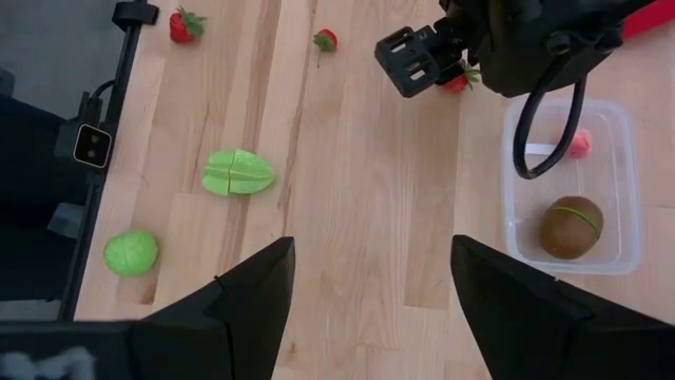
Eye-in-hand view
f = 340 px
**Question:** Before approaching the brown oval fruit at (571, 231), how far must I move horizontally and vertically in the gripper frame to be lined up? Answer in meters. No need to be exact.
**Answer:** right by 0.21, down by 0.09

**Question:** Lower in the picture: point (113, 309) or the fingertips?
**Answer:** point (113, 309)

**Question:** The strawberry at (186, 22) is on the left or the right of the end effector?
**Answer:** left

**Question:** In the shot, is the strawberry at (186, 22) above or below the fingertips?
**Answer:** above

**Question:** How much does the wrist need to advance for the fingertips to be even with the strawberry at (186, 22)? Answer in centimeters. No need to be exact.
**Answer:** 36

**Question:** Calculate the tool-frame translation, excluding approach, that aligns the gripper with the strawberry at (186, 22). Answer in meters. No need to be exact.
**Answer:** left by 0.20, up by 0.10

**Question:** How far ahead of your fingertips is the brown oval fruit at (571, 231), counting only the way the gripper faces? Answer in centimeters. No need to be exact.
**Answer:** 20

